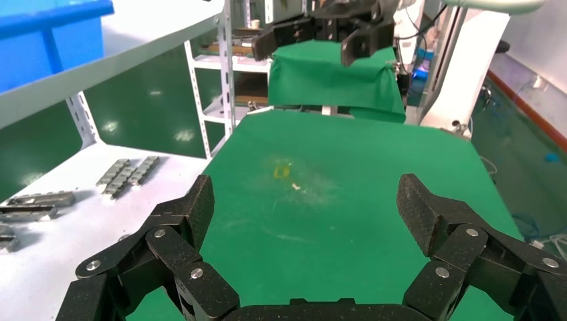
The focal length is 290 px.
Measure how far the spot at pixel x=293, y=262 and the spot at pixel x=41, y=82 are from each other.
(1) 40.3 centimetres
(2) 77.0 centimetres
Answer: 1
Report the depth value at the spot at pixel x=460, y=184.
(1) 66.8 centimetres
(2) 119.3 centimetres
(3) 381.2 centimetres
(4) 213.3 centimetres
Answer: 1
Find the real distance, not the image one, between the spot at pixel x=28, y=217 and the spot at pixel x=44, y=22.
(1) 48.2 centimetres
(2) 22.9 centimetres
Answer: 1
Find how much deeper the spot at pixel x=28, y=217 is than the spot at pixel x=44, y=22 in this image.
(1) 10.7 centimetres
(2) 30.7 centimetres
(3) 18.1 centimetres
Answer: 2
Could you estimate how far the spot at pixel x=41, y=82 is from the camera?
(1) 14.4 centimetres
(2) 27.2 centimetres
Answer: 2
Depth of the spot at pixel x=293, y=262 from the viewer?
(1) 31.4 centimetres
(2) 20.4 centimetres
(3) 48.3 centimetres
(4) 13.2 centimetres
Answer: 3
